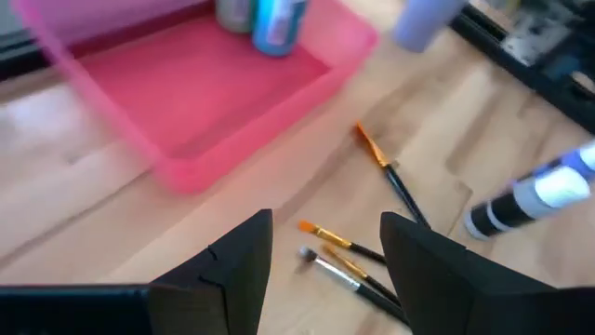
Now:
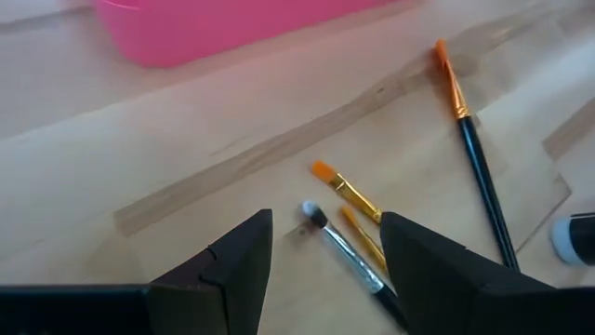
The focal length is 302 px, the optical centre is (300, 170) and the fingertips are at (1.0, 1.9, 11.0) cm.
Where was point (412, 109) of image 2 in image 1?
[351, 170]
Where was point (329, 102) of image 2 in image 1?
[299, 182]
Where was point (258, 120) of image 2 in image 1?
[260, 206]
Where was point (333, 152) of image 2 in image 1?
[310, 213]
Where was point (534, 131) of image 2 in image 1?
[436, 158]
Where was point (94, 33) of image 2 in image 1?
[155, 185]
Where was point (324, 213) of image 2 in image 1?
[313, 251]
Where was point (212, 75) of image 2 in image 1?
[228, 186]
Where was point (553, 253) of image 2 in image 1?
[469, 235]
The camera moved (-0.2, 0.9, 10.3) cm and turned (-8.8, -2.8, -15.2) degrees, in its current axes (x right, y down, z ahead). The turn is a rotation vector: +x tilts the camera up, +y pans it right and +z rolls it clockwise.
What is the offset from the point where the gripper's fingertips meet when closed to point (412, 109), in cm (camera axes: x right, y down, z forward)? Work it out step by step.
Same point in image 1: (351, 170)
Lens distortion: small
With the camera's turn undone = (351, 170) rotated by (8.8, 2.8, 15.2) degrees = (371, 139)
Disparity in x = 371 − 412 = -41 px
Pixels from centre = 371 − 300 = 71 px
Depth = (focal length × move right − pixels from centre × move ahead) / disparity = (302 × (-0.2) − 71 × 10.3) / (-41) = (-60.4 − 731.3) / (-41) = -791.7 / (-41) = 19.3 cm
Right of the camera = (x − centre x) × depth / focal length = (412 − 300) × 19.3 / 302 = 7.2 cm
Down from the camera = (y − centre y) × depth / focal length = (109 − 170) × 19.3 / 302 = -3.9 cm
From the fingertips = (right, down, depth) − fingertips = (7.2, -3.9, 19.3) − (1.0, 1.9, 11.0) = (6.2, -5.8, 8.3) cm
Between the fingers? no
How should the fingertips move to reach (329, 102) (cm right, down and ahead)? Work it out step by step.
Same point in image 1: (299, 182)
Lens distortion: small
With the camera's turn undone = (299, 182) rotated by (8.8, 2.8, 15.2) degrees = (317, 137)
Disparity in y = 137 − 102 = 35 px
Pixels from centre = 137 − 170 = -33 px
Depth = (focal length × move down − pixels from centre × move ahead) / disparity = (302 × 0.9 − (-33) × 10.3) / 35 = (271.8 − (-339.9)) / 35 = 611.7 / 35 = 17.5 cm
Right of the camera = (x − centre x) × depth / focal length = (329 − 300) × 17.5 / 302 = 1.7 cm
Down from the camera = (y − centre y) × depth / focal length = (102 − 170) × 17.5 / 302 = -3.9 cm
From the fingertips = (right, down, depth) − fingertips = (1.7, -3.9, 17.5) − (1.0, 1.9, 11.0) = (0.7, -5.8, 6.5) cm
Between the fingers? no
